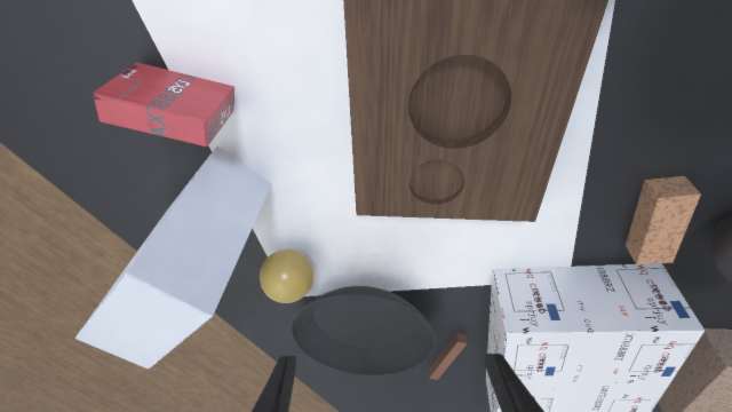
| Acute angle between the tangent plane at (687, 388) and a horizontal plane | 90 deg |
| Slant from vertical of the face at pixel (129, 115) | 90 deg |
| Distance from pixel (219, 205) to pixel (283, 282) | 7.8 centimetres |
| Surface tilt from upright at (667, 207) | 90 deg |
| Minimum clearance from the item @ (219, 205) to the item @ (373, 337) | 8.2 centimetres |
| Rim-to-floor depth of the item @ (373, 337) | 1.9 centimetres |
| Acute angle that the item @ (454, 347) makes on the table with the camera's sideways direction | 76 deg |
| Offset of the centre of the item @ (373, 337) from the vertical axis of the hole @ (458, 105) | 22.1 centimetres |
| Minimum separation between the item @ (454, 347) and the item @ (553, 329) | 1.9 centimetres |
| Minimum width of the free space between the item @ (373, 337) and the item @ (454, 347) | 2.8 centimetres |
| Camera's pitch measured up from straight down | 40 deg |
